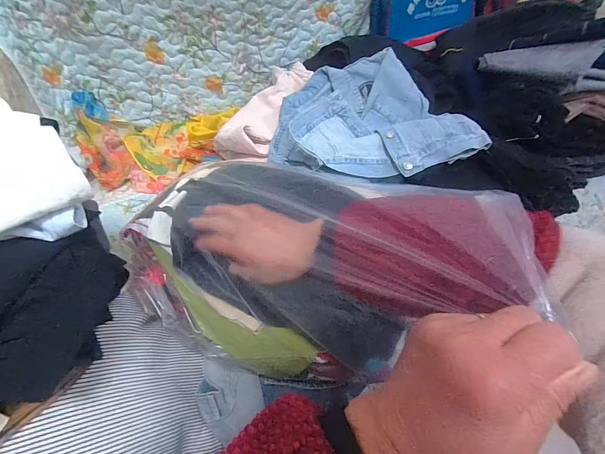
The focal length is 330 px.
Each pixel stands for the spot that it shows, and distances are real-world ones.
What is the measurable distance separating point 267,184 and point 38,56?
53.0 centimetres

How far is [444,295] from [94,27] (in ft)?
2.392

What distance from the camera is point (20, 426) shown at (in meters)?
0.275

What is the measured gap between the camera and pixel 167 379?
0.391 metres

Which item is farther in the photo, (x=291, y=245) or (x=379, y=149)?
(x=379, y=149)

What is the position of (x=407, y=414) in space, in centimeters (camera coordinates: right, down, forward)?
(5.6, 10.0, 17.4)

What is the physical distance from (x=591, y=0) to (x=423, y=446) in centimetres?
135.1

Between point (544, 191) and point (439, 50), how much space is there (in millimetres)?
436

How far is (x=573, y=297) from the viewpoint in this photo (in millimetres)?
198

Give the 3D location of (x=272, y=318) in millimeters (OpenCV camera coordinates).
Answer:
(-35, 106, 376)

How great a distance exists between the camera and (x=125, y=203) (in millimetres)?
666

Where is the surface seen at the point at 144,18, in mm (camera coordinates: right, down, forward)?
(-302, -398, 622)

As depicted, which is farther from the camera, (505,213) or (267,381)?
(267,381)

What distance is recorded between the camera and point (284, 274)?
342 millimetres

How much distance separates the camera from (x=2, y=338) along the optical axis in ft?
0.759

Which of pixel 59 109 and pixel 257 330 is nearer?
pixel 257 330

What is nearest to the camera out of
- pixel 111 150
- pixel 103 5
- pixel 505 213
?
pixel 505 213

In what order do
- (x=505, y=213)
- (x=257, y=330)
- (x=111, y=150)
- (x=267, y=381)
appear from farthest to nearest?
(x=111, y=150), (x=267, y=381), (x=257, y=330), (x=505, y=213)

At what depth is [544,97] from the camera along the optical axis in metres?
0.653

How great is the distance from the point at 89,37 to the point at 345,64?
50.7cm

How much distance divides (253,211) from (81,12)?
1.696ft

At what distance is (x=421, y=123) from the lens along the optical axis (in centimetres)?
67.8

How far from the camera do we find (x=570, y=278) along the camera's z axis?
0.666 ft
